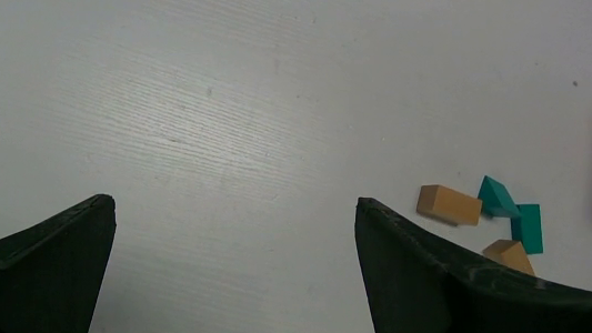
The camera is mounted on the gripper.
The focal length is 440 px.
Operator: If the left and right halves of the photo were swapped, would the tan block near (442, 203) end up in the right half?
Robot: No.
Operator: If the two vertical halves of the frame changed places, would the teal block near (499, 205) be found to the right of the centre line?
Robot: No.
Operator: Would a small leftward shift of the gripper, as seen by the wrist camera, take it away from or toward the tan block near (442, 203)?
Robot: Away from.
